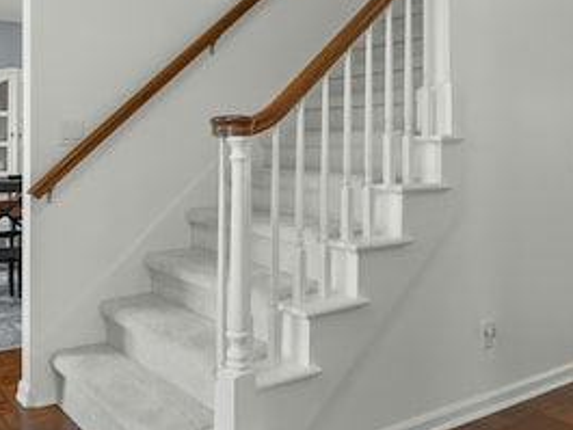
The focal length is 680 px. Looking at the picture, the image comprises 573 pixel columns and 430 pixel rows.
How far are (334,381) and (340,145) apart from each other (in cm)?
143

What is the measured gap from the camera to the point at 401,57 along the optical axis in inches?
147

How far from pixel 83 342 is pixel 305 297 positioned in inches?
45.3

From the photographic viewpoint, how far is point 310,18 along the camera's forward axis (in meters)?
3.80

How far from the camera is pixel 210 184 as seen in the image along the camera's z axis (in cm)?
350

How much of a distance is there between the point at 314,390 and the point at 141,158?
1.38 meters

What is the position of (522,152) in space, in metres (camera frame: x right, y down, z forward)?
(1.07, -0.30, 3.23)

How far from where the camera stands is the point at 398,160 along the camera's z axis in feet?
9.90

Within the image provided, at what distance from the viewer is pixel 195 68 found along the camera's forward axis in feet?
10.9

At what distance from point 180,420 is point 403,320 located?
3.05 feet

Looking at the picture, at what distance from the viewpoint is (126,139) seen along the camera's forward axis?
310cm

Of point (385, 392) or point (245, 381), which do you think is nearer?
point (245, 381)

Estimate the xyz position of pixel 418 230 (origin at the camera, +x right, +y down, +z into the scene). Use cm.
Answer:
(51, 5, 275)

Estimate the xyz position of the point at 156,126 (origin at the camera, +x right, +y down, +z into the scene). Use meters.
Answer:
(-0.63, -0.43, 3.21)

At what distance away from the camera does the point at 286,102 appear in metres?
2.20

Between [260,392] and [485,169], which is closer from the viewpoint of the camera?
[260,392]

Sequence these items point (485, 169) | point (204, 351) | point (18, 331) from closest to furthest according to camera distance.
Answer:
point (204, 351)
point (485, 169)
point (18, 331)

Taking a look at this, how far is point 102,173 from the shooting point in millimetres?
3045

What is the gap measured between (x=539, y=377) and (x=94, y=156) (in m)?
2.30

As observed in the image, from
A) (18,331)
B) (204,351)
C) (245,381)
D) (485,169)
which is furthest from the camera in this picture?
(18,331)

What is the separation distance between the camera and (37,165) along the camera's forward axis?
9.32ft

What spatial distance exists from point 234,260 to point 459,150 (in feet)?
4.20

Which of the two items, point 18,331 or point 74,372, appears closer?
point 74,372
